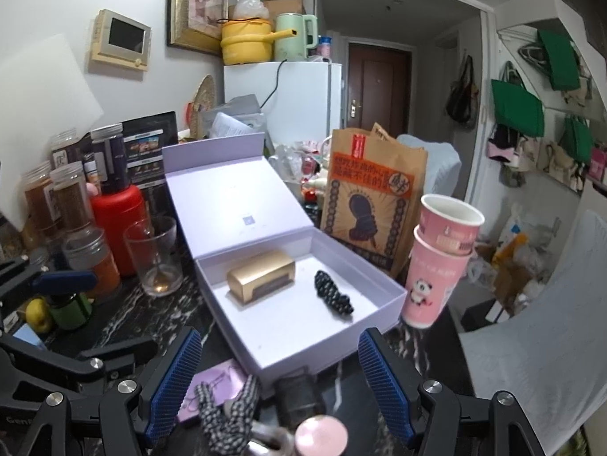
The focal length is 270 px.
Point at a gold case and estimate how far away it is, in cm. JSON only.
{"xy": [261, 277], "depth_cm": 40.1}
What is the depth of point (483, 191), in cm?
158.1
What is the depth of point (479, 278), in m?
1.569
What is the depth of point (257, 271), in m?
0.406
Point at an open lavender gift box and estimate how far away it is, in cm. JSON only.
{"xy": [332, 356], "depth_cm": 30.0}
